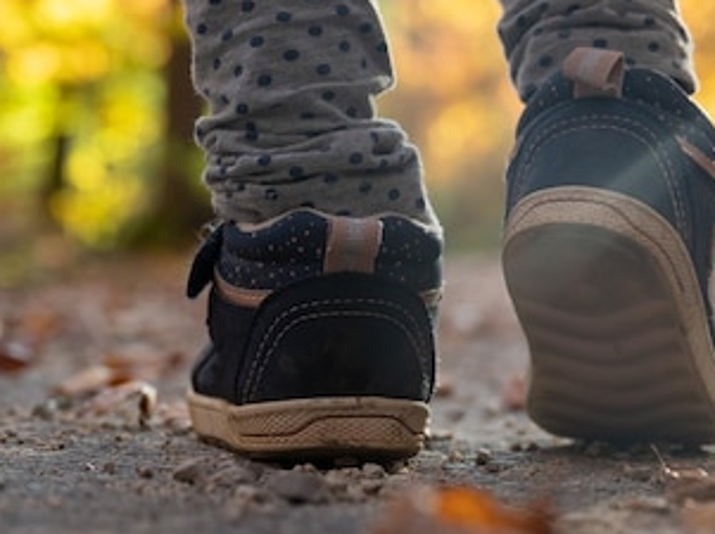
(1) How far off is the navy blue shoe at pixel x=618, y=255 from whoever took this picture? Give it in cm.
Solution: 66.4 centimeters
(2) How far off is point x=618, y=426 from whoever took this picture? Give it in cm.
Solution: 71.6 centimeters
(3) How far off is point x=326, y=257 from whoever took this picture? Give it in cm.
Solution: 65.0 centimeters
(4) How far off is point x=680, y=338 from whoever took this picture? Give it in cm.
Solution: 68.3 centimeters
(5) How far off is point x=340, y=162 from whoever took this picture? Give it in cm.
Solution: 65.4 centimeters
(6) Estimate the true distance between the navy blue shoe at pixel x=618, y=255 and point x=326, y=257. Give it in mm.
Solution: 89 millimeters
